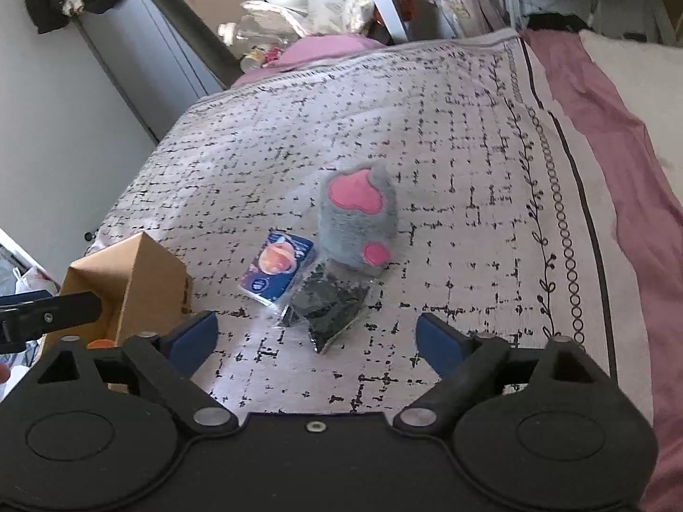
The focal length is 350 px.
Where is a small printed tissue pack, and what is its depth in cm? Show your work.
Location: (283, 253)
Edge pixels: (257, 299), (297, 236)
Apparent size = sqrt((297 - 257)**2 + (299 - 236)**2) = 75 px
Physical size ~ 7.4 cm
Distance = focal length * physical size / apparent size = 350 * 7.4 / 75 = 34.5 cm
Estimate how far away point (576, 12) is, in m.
0.70
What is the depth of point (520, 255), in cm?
26.6
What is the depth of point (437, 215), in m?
0.33
